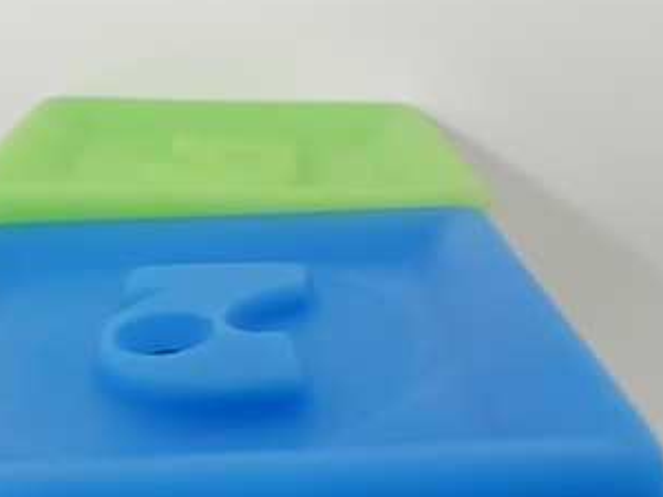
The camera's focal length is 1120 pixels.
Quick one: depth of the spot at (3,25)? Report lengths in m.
Estimated at 0.150 m.

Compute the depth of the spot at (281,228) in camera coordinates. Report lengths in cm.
It's roughly 10.9 cm from the lens.

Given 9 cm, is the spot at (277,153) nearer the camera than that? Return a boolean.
False

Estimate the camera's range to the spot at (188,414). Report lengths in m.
About 0.079 m from the camera.

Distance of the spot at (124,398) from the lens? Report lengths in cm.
The camera is 8.0 cm from the spot at (124,398).

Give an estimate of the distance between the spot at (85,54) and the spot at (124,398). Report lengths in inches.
Roughly 3.3 in in a straight line.

